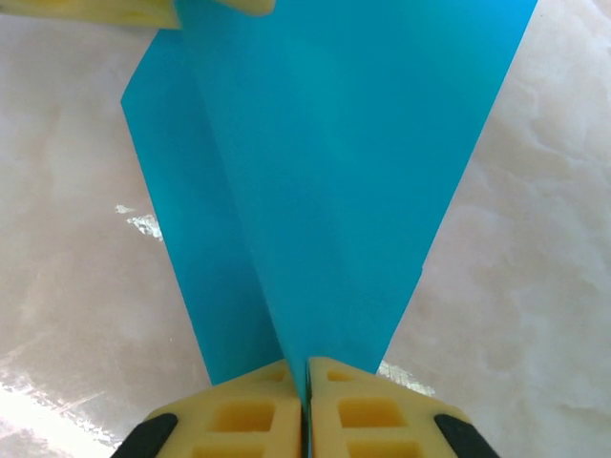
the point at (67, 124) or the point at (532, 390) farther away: The point at (532, 390).
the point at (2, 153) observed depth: 0.091 m.
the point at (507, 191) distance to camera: 0.118 m.
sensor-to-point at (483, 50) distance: 0.119 m.
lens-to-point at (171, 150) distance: 0.099 m.
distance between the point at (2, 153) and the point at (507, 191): 0.141 m.
